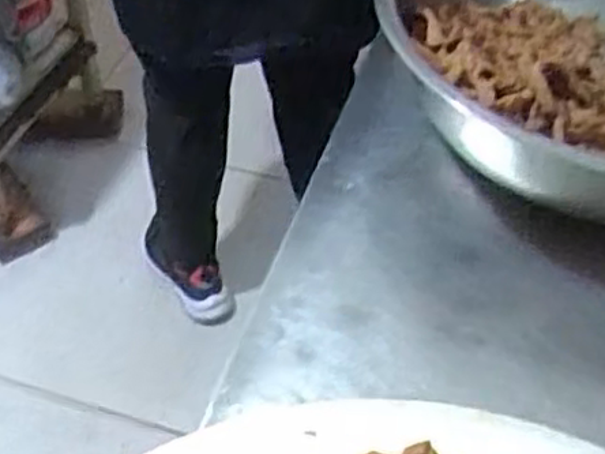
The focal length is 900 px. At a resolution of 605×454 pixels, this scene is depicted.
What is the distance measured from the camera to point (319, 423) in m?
0.420

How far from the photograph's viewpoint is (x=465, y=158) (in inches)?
26.98

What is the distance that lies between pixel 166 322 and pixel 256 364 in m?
1.006

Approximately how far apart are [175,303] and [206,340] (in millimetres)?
92

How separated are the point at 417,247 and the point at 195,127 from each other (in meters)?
0.818

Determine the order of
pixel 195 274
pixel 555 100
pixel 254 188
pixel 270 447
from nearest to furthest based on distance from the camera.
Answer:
pixel 270 447 → pixel 555 100 → pixel 195 274 → pixel 254 188

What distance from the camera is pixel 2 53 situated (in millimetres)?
1424

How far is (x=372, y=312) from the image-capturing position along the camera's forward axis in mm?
612

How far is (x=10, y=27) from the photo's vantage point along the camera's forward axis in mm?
1420

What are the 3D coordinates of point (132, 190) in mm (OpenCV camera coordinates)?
(-320, -69, 1671)

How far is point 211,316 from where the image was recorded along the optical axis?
1.581m

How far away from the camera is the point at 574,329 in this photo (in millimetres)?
603

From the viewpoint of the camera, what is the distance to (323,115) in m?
1.173

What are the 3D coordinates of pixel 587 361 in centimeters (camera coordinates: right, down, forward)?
(18.4, 8.7, 59.5)

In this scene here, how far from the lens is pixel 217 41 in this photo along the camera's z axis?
119.8cm

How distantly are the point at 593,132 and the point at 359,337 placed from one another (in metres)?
0.262

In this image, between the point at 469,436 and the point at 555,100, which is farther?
the point at 555,100

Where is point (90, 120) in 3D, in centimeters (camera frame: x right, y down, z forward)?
(-48.0, -24.0, 199.3)

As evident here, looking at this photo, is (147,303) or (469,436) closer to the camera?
(469,436)

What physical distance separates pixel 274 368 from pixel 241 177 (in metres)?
1.314

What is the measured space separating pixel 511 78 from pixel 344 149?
0.143 metres

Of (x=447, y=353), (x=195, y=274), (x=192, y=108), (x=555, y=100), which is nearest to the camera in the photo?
(x=447, y=353)

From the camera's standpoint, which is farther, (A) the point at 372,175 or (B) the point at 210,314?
(B) the point at 210,314
